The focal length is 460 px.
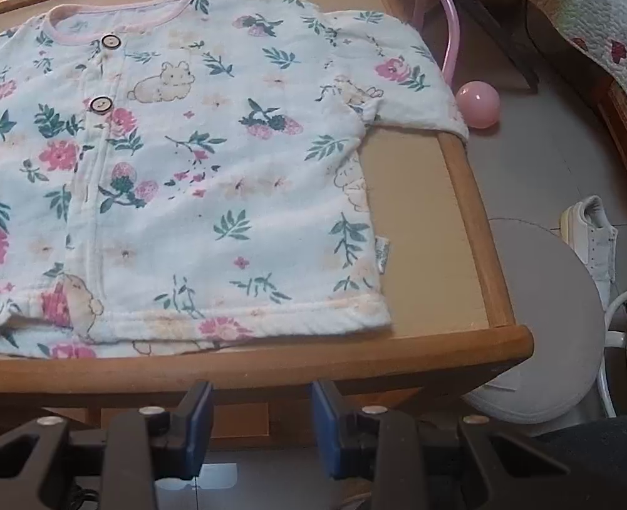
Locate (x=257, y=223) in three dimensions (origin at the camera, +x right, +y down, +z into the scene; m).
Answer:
(-0.029, -0.016, 0.241)

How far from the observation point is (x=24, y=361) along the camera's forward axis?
19.6 centimetres

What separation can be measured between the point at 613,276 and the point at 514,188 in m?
0.264

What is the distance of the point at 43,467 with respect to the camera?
0.199ft

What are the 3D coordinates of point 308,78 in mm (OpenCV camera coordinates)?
(-2, -119, 299)

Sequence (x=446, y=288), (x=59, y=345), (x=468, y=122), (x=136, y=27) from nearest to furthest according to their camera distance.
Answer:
(x=59, y=345) → (x=446, y=288) → (x=136, y=27) → (x=468, y=122)

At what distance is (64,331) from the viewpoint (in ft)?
0.683

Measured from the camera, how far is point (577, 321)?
1.824 feet

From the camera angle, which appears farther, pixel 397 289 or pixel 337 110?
pixel 337 110

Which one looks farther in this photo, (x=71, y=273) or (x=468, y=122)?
(x=468, y=122)

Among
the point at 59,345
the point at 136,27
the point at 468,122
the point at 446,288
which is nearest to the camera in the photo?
the point at 59,345

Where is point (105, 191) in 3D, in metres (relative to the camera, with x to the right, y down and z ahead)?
(-0.117, -0.038, 0.245)

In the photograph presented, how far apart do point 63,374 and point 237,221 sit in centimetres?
11.9

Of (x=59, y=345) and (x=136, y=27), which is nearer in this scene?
(x=59, y=345)

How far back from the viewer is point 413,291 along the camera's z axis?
0.239 m

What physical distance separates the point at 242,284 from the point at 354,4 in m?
0.274

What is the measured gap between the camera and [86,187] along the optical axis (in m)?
0.244

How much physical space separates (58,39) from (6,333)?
253 mm

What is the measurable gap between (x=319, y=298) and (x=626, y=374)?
56.6 centimetres

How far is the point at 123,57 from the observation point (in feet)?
0.996

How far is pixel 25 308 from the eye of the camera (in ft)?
0.658

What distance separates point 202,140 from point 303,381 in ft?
0.501

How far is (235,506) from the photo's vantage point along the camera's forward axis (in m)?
0.581
